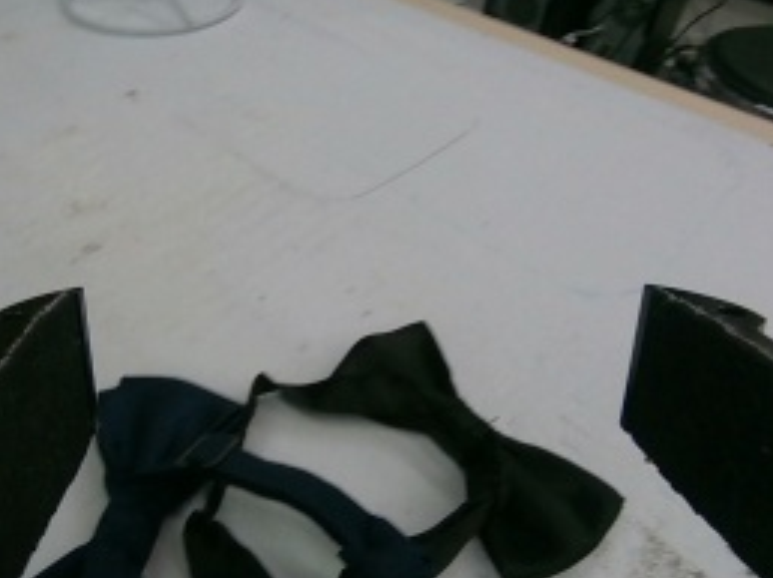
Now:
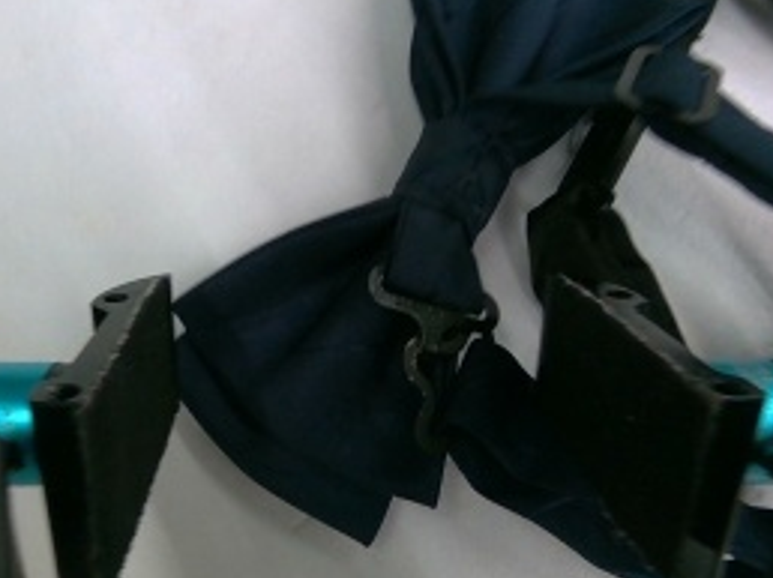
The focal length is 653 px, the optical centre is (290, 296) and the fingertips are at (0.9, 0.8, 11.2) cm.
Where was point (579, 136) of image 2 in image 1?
[210, 487]
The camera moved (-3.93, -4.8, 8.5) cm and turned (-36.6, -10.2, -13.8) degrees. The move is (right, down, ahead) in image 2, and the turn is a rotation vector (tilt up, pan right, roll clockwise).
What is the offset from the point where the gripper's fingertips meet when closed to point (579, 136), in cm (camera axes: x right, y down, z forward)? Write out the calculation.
Match in image 1: (210, 487)
Lens distortion: small
Corrected for the turn = (210, 487) rotated by (36.6, 10.2, 13.8) degrees = (338, 47)
Disparity in x = 338 - 579 = -241 px
Pixels from centre = 338 - 290 = 48 px
Depth = (focal length * move right - pixels from centre * move ahead) / disparity = (653 * (-3.93) - 48 * 8.5) / (-241) = (-2566.29 - 408) / (-241) = -2974.29 / (-241) = 12.3 cm
Right of the camera = (x - centre x) * depth / focal length = (579 - 290) * 12.3 / 653 = 5.4 cm
Down from the camera = (y - centre y) * depth / focal length = (136 - 296) * 12.3 / 653 = -3.0 cm
From the fingertips = (right, down, depth) - fingertips = (5.4, -3.0, 12.3) - (0.9, 0.8, 11.2) = (4.5, -3.8, 1.1) cm
Between the fingers? no
